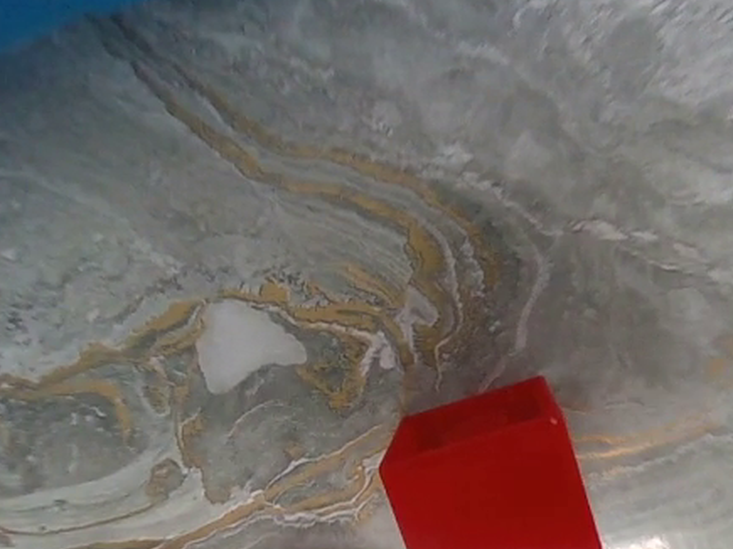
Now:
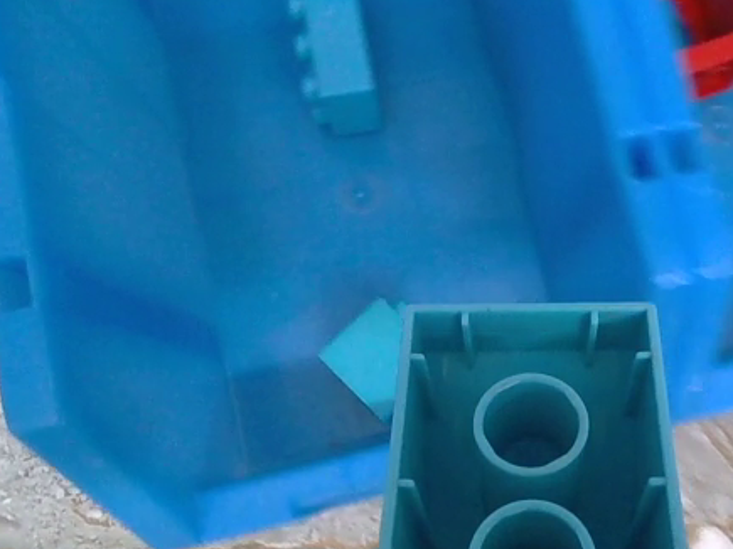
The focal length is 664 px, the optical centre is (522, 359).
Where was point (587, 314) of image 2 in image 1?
moved
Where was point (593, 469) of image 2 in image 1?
moved
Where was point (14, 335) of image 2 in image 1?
out of view
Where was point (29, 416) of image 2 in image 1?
out of view
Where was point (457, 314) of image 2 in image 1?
moved
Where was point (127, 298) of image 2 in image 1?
out of view
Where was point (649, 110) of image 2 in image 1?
out of view
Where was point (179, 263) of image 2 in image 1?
out of view
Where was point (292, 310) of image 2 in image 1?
out of view
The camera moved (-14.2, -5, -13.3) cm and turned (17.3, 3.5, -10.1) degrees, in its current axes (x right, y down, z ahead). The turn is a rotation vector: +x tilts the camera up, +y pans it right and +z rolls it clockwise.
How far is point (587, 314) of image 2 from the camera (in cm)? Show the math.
Same point in image 1: it moved, so can't triangulate
Depth ≈ 9.2 cm
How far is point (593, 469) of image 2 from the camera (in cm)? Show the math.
Same point in image 1: it moved, so can't triangulate
Depth ≈ 9.6 cm
